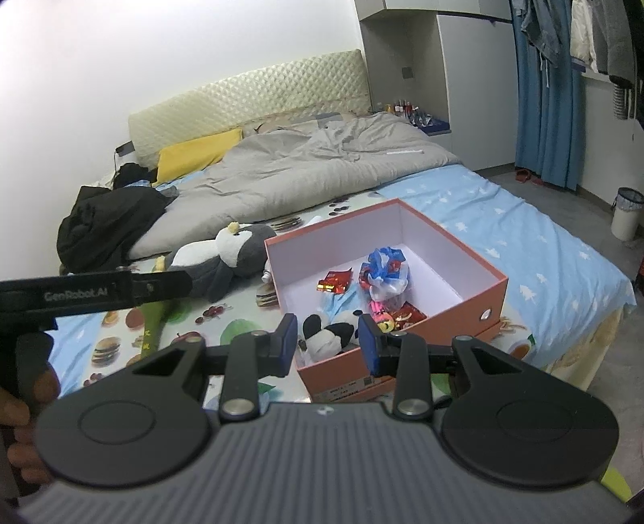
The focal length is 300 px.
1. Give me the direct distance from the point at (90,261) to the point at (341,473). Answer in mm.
1104 mm or so.
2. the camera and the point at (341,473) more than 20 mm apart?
Yes.
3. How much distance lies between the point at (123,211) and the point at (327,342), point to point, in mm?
It comes to 928 mm.
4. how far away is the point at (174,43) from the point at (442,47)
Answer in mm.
Just about 1915 mm.
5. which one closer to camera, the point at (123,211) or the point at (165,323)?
The point at (165,323) is closest.
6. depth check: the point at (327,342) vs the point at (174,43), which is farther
The point at (174,43), it's more distant.
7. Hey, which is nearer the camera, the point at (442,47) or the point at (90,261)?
The point at (90,261).
